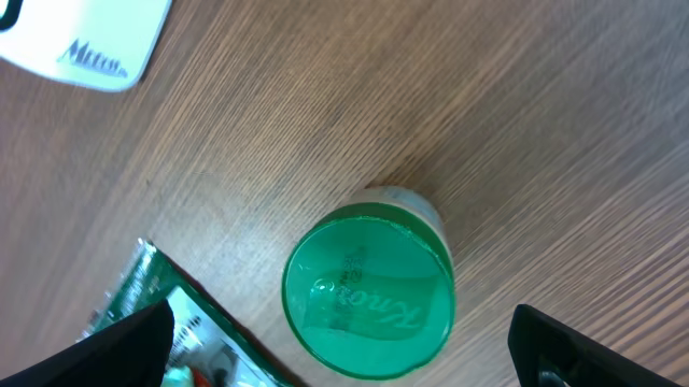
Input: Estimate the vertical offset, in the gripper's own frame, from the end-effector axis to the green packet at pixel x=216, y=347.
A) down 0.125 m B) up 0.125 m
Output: A
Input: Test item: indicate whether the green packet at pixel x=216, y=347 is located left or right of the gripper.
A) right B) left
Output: B
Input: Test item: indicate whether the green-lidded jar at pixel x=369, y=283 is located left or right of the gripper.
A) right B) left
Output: A
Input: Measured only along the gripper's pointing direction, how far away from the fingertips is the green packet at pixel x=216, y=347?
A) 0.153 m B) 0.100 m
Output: B
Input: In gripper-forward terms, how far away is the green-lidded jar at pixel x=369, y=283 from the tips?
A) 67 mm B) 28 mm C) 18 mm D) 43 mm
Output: B
